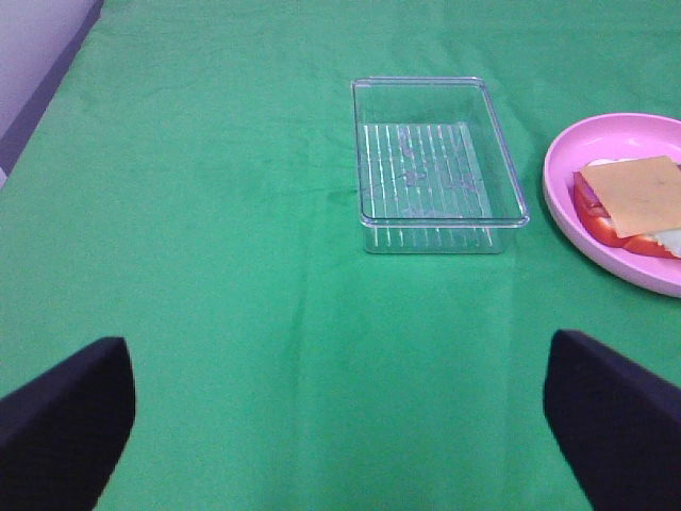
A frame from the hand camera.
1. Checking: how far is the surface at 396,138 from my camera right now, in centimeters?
around 54.1 centimeters
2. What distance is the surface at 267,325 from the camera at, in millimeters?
around 400 millimeters
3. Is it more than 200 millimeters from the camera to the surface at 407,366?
yes
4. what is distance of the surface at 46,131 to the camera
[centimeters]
around 53.2 centimeters
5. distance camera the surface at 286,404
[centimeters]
around 36.2 centimeters
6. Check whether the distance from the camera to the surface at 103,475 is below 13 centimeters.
yes
